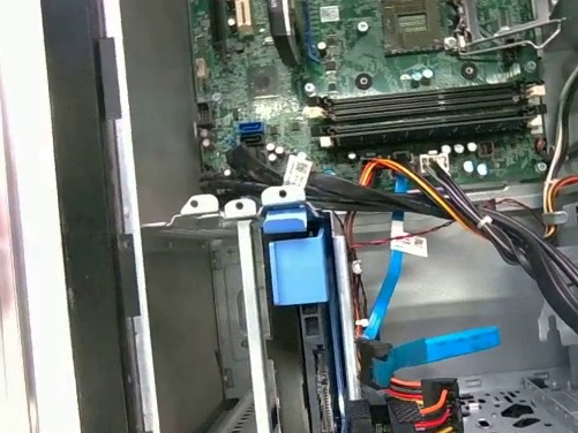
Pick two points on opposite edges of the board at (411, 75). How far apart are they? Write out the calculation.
Physical span ≈ 24.2 cm
Endpoints: (195, 75), (539, 75)
Span in the image = 539 - 195 = 344 px
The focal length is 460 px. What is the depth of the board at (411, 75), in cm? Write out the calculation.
Depth = focal length * physical span / span in the image = 460 * 24.2 / 344 = 32.4 cm
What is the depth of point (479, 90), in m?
0.316
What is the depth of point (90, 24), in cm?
17.0
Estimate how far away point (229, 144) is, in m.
0.323
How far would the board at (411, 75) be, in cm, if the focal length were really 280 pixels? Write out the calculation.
Depth = focal length * physical span / span in the image = 280 * 24.2 / 344 = 19.7 cm
